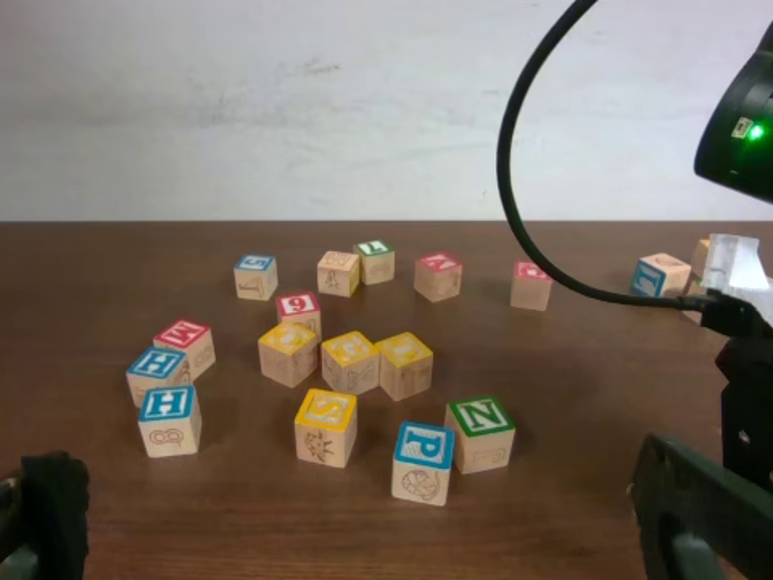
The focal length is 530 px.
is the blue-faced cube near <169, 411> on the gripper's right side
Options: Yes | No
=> No
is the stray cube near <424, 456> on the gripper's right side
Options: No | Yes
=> Yes
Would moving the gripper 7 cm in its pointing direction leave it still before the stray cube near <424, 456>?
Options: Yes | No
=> Yes
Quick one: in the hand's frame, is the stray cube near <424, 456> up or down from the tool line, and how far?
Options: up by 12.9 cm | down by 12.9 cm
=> down by 12.9 cm
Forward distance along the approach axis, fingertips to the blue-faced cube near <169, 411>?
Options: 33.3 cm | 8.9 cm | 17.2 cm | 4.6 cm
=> 17.2 cm
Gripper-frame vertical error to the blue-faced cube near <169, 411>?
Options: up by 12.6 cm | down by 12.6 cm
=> down by 12.6 cm
